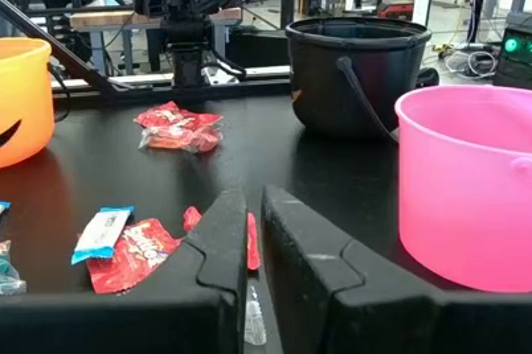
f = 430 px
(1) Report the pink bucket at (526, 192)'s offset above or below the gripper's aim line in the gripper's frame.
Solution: 6.6 centimetres down.
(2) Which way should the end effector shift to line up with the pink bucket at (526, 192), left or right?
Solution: Right.
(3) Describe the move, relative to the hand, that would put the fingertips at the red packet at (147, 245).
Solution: 6.2 centimetres to the left, 15.6 centimetres down, 21.1 centimetres forward.
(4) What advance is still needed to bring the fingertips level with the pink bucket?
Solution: About 13.4 centimetres.
